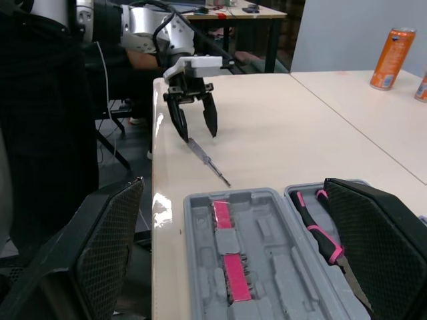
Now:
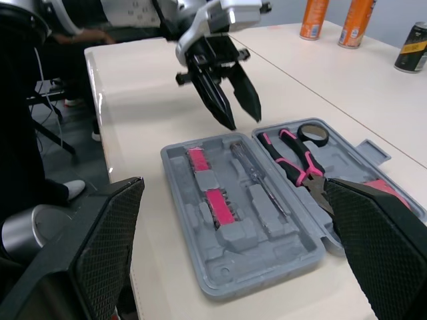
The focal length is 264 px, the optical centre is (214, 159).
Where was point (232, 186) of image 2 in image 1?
[255, 251]
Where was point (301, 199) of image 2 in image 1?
[333, 282]
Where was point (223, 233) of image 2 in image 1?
[236, 312]
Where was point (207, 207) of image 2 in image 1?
[223, 275]
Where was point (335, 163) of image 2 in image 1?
hidden
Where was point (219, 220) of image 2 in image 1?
[233, 294]
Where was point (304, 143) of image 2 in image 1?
hidden
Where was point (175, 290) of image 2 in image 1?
out of view
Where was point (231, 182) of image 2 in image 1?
[255, 246]
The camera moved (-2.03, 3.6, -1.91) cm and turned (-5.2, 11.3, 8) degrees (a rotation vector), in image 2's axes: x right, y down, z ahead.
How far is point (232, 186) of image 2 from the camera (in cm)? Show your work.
Same point in image 1: (255, 251)
Lens distortion: small
Corrected for the turn = (255, 251) rotated by (5.2, -11.3, -8) degrees = (213, 221)
Parallax in y = 221 - 186 = 35 px
Pixels from centre = 221 - 159 = 62 px
Depth = (focal length * move down - pixels from centre * move ahead) / parallax = (264 * 3.6 - 62 * (-1.91)) / 35 = (950.4 - (-118.42)) / 35 = 1068.82 / 35 = 30.5 cm
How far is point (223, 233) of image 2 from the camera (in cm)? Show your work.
Same point in image 1: (236, 312)
Lens distortion: small
Corrected for the turn = (236, 312) rotated by (5.2, -11.3, -8) degrees = (203, 280)
Parallax in y = 280 - 233 = 47 px
Pixels from centre = 280 - 159 = 121 px
Depth = (focal length * move down - pixels from centre * move ahead) / parallax = (264 * 3.6 - 121 * (-1.91)) / 47 = (950.4 - (-231.11)) / 47 = 1181.51 / 47 = 25.1 cm
